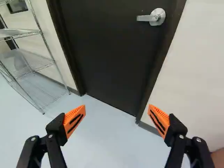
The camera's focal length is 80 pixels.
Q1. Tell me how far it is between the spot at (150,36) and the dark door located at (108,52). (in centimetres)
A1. 34.9 centimetres

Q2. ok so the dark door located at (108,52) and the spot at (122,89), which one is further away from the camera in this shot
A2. the spot at (122,89)

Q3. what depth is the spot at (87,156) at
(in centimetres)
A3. 74.8 centimetres

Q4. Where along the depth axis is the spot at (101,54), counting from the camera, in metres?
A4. 0.764 metres

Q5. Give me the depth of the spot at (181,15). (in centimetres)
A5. 35.4 centimetres

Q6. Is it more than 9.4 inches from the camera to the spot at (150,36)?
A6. yes

